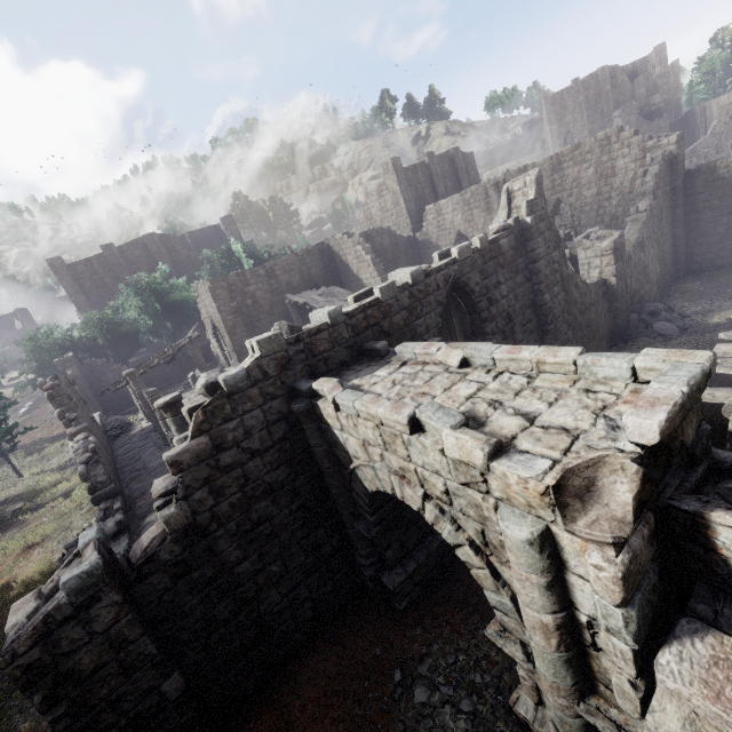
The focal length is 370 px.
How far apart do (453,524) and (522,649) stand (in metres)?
1.68

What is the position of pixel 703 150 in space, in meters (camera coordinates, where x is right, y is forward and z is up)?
(41.84, 45.31, 26.69)

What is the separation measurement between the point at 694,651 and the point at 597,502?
4.33 ft

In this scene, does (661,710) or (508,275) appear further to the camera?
(508,275)

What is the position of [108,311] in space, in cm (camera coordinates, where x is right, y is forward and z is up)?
(-2297, 3259, 484)

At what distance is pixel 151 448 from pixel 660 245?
28309 millimetres

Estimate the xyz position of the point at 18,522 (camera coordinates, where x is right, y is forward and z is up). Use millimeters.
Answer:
(-15990, 16859, -7192)

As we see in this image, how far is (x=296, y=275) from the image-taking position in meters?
28.4

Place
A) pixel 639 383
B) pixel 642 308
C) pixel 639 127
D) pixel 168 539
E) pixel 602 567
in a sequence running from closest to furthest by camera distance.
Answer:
pixel 602 567, pixel 639 383, pixel 168 539, pixel 642 308, pixel 639 127

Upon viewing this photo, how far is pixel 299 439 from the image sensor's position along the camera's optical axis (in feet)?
23.7

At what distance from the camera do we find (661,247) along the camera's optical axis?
19641mm

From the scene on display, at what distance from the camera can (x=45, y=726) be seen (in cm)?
747

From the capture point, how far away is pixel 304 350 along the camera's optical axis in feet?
23.7

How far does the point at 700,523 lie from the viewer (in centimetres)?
299

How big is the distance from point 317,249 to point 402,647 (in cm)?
2720

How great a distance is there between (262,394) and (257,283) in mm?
21694

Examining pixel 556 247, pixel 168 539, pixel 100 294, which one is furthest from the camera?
pixel 100 294

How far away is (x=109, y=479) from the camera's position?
12.7 meters

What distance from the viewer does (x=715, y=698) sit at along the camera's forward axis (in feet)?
8.51

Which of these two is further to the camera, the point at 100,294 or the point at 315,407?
the point at 100,294

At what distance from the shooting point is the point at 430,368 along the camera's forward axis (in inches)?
240

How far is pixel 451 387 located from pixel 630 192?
2412 cm
